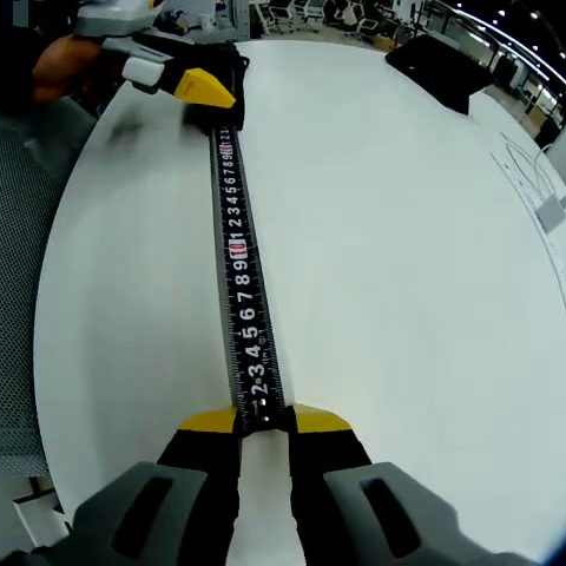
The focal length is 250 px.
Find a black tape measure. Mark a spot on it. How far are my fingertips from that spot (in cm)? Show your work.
Where the fingertips would meet: at (265, 404), depth: about 12.5 cm
Black tape measure: at (245, 321), depth: about 12.9 cm
Forward = object depth - fingertip depth = 12.9 - 12.5 = 0.4 cm
Right of the fingertips: about -1.0 cm
Down from the fingertips: about -4.5 cm
Distance = sqrt(forward^2 + right^2 + down^2) = sqrt(0.4^2 + (-1.0)^2 + (-4.5)^2) = 4.6 cm
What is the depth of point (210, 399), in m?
0.13
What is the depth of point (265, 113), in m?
0.22
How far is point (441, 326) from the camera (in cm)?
13.6
